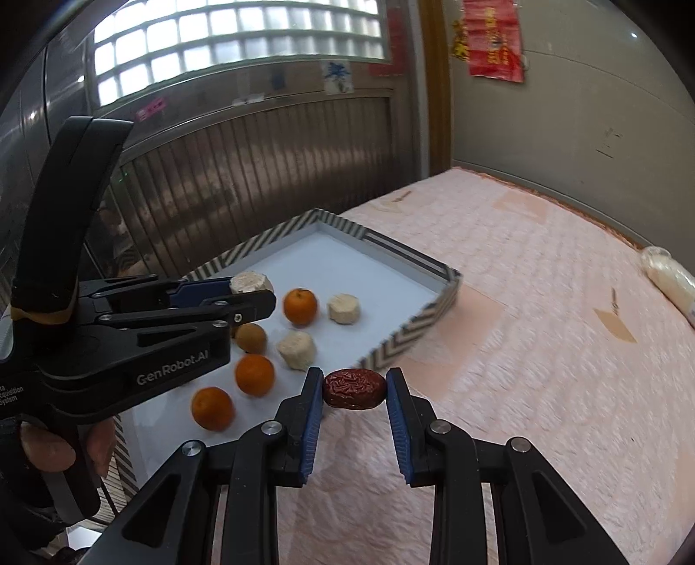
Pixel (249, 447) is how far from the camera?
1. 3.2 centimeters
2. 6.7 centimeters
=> 2.
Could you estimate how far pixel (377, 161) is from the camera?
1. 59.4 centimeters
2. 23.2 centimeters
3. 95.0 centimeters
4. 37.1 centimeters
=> 1.
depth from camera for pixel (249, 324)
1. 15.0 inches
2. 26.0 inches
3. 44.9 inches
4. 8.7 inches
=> 4.
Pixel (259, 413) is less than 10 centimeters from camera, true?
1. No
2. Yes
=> 1.
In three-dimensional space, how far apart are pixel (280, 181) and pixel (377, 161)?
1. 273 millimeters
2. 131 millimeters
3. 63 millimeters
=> 1.
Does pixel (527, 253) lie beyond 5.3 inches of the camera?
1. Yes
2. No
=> 1.
